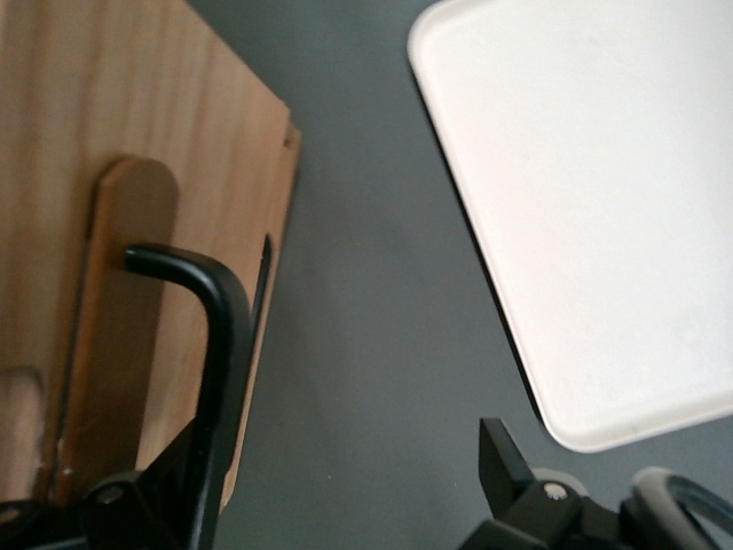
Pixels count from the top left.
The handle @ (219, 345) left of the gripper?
Yep

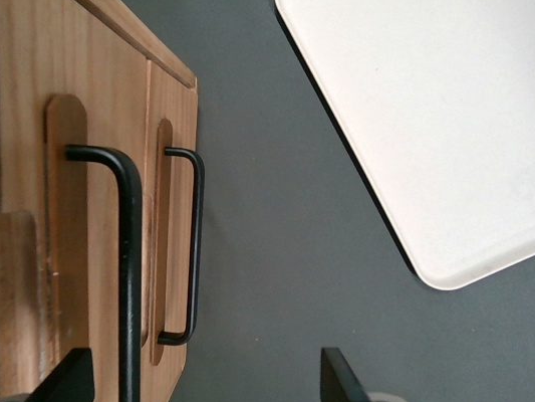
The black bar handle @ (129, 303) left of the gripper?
Yep

